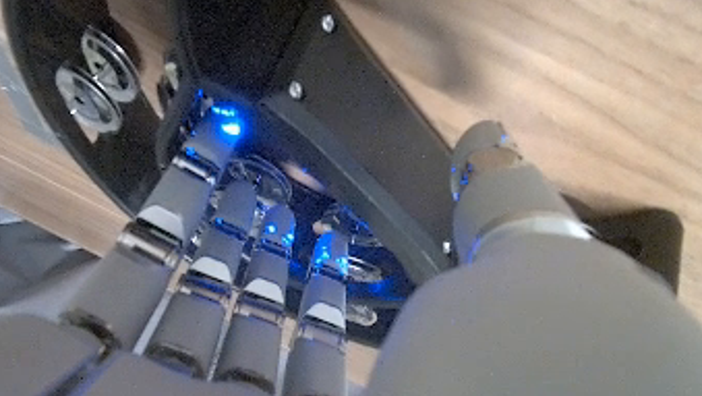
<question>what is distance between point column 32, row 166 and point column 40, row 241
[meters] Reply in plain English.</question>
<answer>Straight-line distance, point column 32, row 166 to point column 40, row 241: 0.216 metres.</answer>
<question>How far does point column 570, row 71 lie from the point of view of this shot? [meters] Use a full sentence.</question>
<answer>The distance between the lens and point column 570, row 71 is 0.144 metres.</answer>
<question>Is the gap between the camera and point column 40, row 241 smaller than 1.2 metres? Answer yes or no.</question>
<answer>Yes.</answer>
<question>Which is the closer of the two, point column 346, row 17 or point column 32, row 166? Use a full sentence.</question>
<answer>Comparing point column 346, row 17 with point column 32, row 166, the nearer to the camera is point column 346, row 17.</answer>
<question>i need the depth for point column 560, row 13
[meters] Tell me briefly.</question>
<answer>Point column 560, row 13 is at a depth of 0.133 metres.</answer>
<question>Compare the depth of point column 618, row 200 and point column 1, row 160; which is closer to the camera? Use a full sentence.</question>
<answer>Point column 618, row 200 and point column 1, row 160 differ in depth, and the closer of them is point column 618, row 200.</answer>
